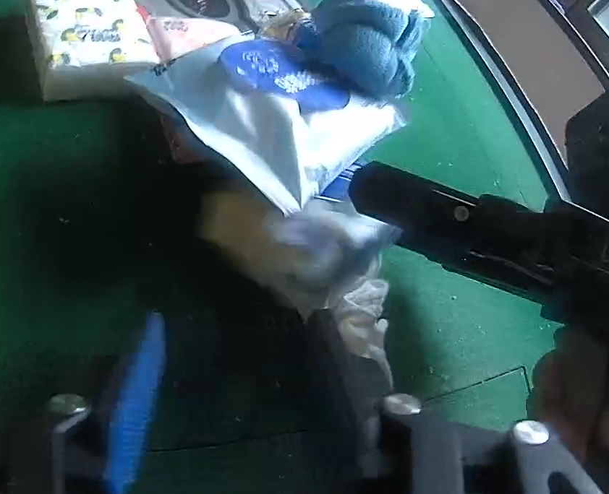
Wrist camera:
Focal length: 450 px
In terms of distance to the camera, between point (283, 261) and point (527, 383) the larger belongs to point (527, 383).
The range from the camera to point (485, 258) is 13.9 cm.
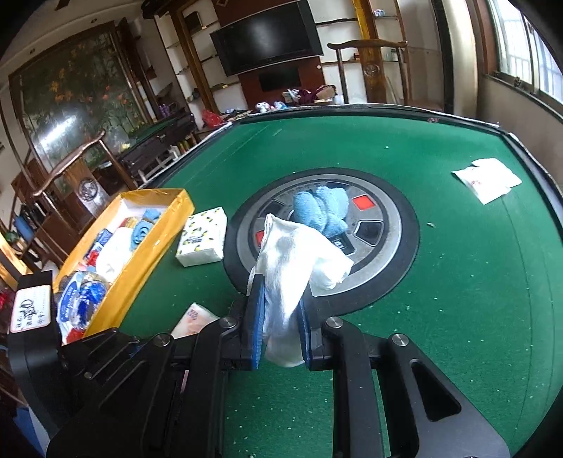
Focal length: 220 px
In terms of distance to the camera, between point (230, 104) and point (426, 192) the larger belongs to point (230, 104).
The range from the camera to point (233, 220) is 28.1 cm.
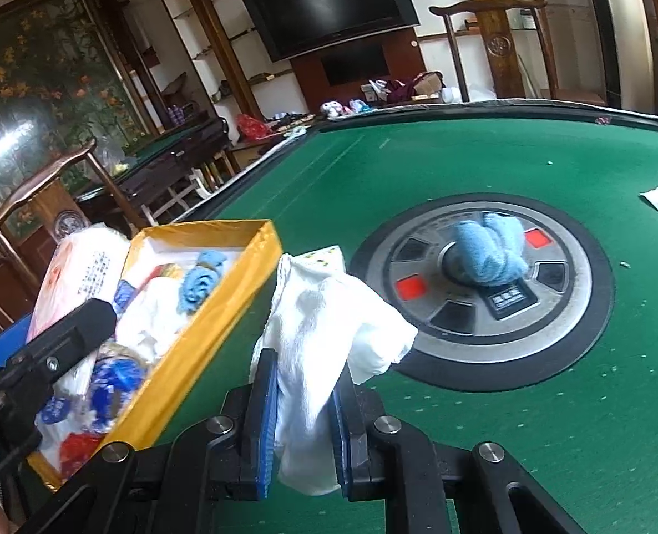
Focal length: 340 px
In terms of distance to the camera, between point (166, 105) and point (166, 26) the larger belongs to point (166, 105).
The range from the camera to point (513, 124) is 45.2 cm.
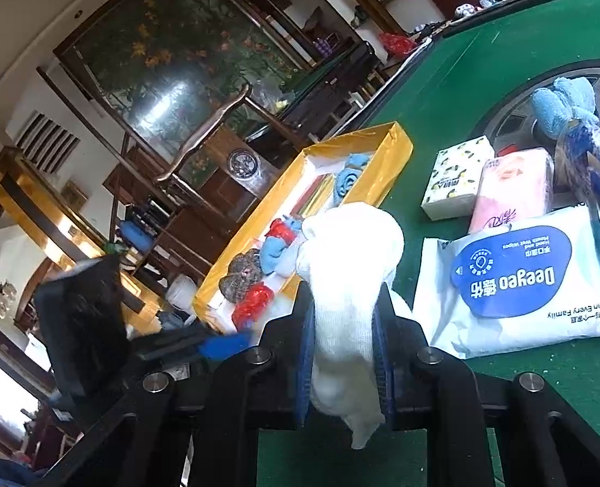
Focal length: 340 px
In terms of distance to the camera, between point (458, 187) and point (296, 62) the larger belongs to point (296, 62).
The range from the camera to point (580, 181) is 13.5 cm.
